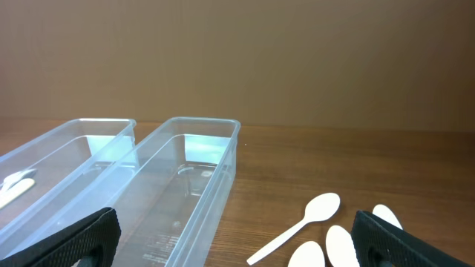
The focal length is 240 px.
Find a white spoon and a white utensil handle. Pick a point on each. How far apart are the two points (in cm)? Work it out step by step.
White spoon: pixel (307, 256), depth ≈ 28.2 cm
White utensil handle: pixel (279, 240), depth ≈ 30.7 cm
Gap in the image plane ≈ 3.0 cm
Depth gap = 30.7 − 28.2 = 2.5 cm
Straight-line distance = √(gap in the image plane² + depth gap²) = √(3.0² + 2.5²) = 3.9 cm
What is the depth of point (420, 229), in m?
0.315
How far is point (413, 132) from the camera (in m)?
0.568
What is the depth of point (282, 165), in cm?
46.3
